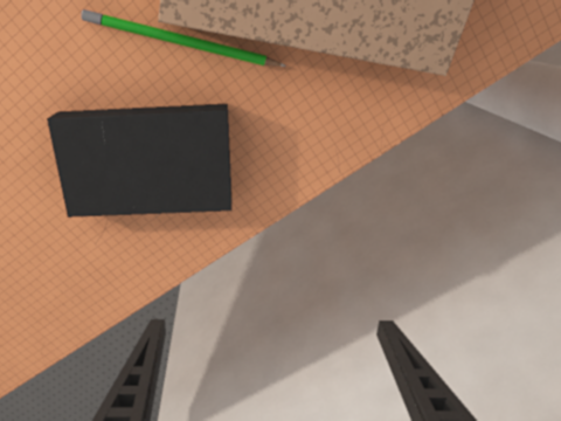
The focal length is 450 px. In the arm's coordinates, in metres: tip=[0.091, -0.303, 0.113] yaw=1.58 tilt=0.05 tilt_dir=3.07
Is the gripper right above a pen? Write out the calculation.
Pen: pixel (178, 39)
Where the gripper would land: (247, 152)
Gap right in the picture: about -0.048 m
Gap up in the picture: about 0.080 m
Picture right, in the arm's axes = (cos(yaw), sin(yaw)) = (cos(1.58), sin(1.58)) = (-0.009, 1.000)
Picture up, in the arm's axes = (-sin(yaw), cos(yaw)) = (-1.000, -0.009)
Move = gap right * picture right + gap up * picture up = -0.048 * (-0.009, 1.000) + 0.080 * (-1.000, -0.009) = (-0.080, -0.049) m
Goal = tip + move = (0.091, -0.303) + (-0.080, -0.049) = (0.011, -0.352) m
Distance to move = sqrt((-0.080)^2 + (-0.049)^2) = 0.094 m
Lined up (within 0.02 m)? 0.094 >= 0.02, so no
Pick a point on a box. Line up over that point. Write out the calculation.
Box: pixel (143, 159)
Where the gripper would land: (247, 152)
Gap right in the picture: about -0.074 m
Gap up in the picture: about 0.002 m
Picture right, in the arm's axes = (cos(yaw), sin(yaw)) = (cos(1.58), sin(1.58)) = (-0.009, 1.000)
Picture up, in the arm's axes = (-sin(yaw), cos(yaw)) = (-1.000, -0.009)
Move = gap right * picture right + gap up * picture up = -0.074 * (-0.009, 1.000) + 0.002 * (-1.000, -0.009) = (-0.001, -0.074) m
Goal = tip + move = (0.091, -0.303) + (-0.001, -0.074) = (0.090, -0.377) m
Distance to move = sqrt((-0.001)^2 + (-0.074)^2) = 0.074 m
Already lined up (within 0.02 m)? 0.074 >= 0.02, so no
